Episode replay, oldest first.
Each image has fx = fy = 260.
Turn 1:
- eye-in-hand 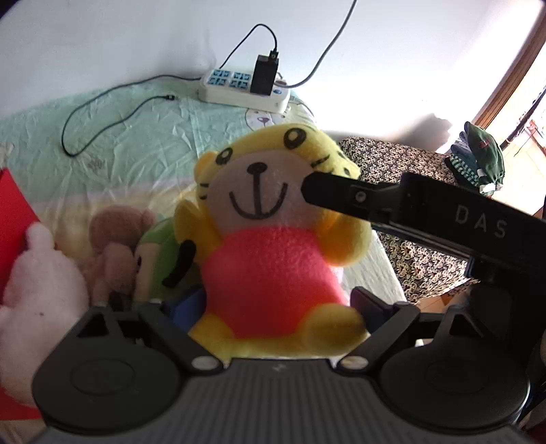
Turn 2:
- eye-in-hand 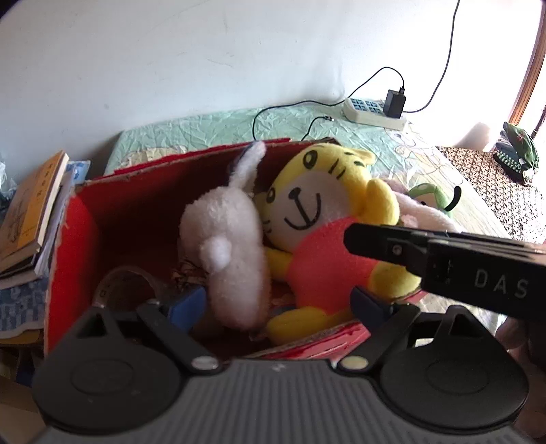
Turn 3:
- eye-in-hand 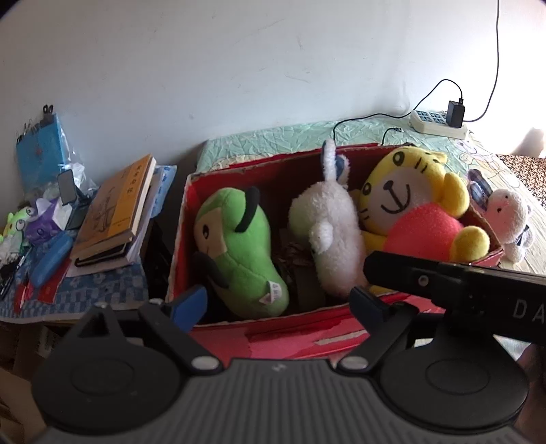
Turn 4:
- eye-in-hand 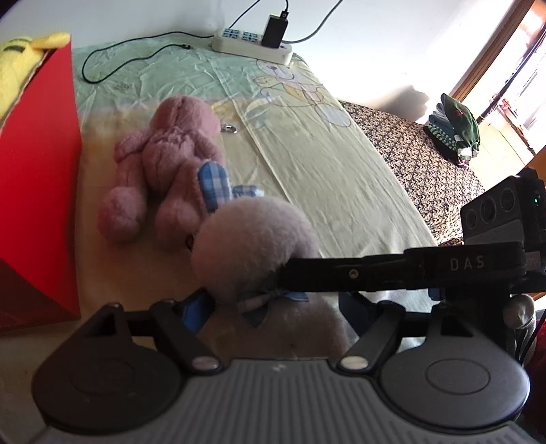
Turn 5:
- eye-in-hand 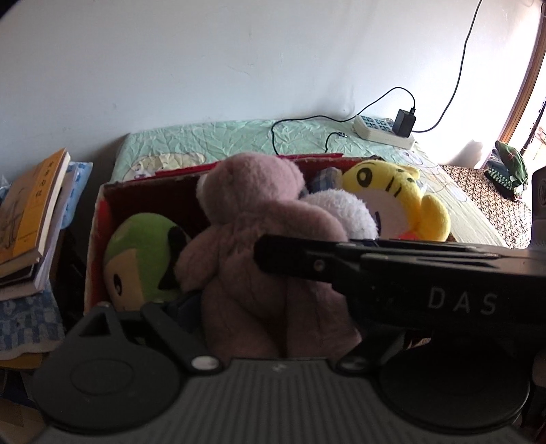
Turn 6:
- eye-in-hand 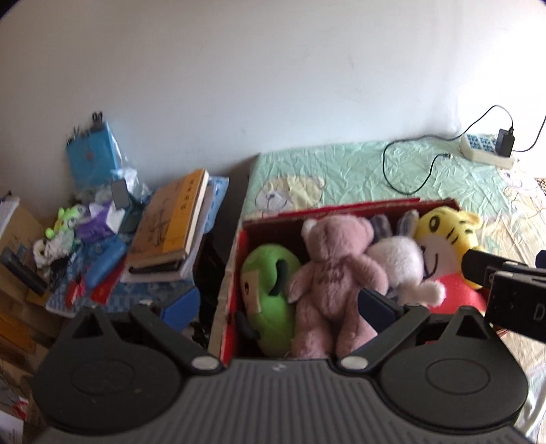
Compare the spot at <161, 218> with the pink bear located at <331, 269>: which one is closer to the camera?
pink bear located at <331, 269>
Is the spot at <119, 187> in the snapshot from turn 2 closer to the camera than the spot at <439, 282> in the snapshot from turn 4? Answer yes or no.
No.
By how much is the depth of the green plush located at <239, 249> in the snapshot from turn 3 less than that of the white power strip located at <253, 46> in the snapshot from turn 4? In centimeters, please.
19.9
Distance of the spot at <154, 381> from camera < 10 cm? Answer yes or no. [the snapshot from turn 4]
Yes.
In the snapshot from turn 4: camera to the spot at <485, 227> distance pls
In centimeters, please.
15.3
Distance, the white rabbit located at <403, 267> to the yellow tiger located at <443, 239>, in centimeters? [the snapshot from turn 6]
6.5
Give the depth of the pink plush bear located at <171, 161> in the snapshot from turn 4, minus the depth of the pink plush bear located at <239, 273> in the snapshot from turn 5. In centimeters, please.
6.2
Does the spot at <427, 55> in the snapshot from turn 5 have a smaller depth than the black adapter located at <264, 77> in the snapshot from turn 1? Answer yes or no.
No.
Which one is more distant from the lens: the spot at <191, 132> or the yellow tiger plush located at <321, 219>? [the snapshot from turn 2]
spot at <191, 132>
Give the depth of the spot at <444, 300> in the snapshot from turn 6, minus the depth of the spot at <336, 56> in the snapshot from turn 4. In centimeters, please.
-40.7
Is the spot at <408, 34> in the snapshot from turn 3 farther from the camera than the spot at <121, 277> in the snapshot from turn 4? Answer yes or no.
Yes.
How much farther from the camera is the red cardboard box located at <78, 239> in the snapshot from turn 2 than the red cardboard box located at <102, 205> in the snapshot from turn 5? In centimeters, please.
2.6
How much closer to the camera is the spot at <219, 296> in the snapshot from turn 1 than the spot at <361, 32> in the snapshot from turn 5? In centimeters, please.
33.6
